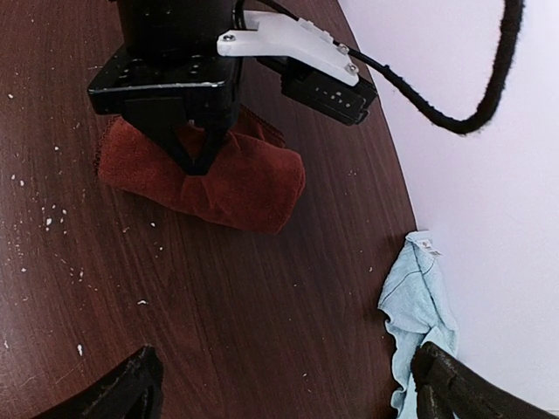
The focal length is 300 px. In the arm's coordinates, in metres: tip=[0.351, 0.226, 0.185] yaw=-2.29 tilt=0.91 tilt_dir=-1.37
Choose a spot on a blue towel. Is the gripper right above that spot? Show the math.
Blue towel: pixel (414, 301)
Where the gripper would land: (162, 317)
Offset right in the image ≈ 0.366 m
Offset up in the image ≈ -0.007 m (measured parallel to the ground, though from here the point appears above the landing spot)
Image right, in the arm's axes = (cos(yaw), sin(yaw)) = (cos(-2.29), sin(-2.29)) = (-0.659, -0.752)
Image up, in the arm's axes = (-sin(yaw), cos(yaw)) = (0.752, -0.659)
Move = offset right × image right + offset up × image up = 0.366 × (-0.659, -0.752) + (-0.007) × (0.752, -0.659) = (-0.246, -0.271) m
Goal = tip + move = (0.351, 0.226) + (-0.246, -0.271) = (0.105, -0.045) m
Length of the move = √((-0.246)² + (-0.271)²) = 0.366 m
Lined up (within 0.02 m)? 0.366 ≥ 0.02, so no
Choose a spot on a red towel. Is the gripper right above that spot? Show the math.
Red towel: pixel (253, 185)
Where the gripper would land: (162, 317)
Offset right in the image ≈ 0.038 m
Offset up in the image ≈ 0.098 m
Image right, in the arm's axes = (cos(yaw), sin(yaw)) = (cos(-2.29), sin(-2.29)) = (-0.659, -0.752)
Image up, in the arm's axes = (-sin(yaw), cos(yaw)) = (0.752, -0.659)
Move = offset right × image right + offset up × image up = 0.038 × (-0.659, -0.752) + 0.098 × (0.752, -0.659) = (0.049, -0.093) m
Goal = tip + move = (0.351, 0.226) + (0.049, -0.093) = (0.400, 0.133) m
Length of the move = √(0.049² + (-0.093)²) = 0.105 m
Lined up (within 0.02 m)? 0.105 ≥ 0.02, so no
